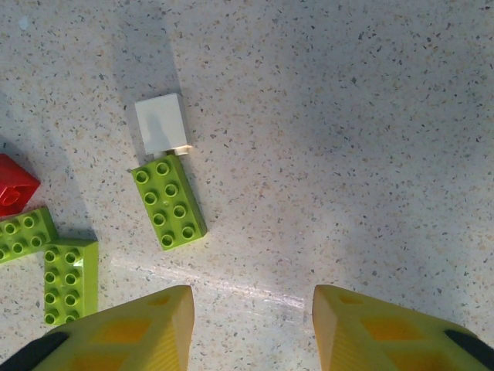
To get to the lime brick located at [25, 233], must the green brick located at [172, 208] move right or left in the picture? Answer: Left.
moving the gripper 90mm forward: do the fingertips end up past the green brick located at [172, 208]? Answer: No.
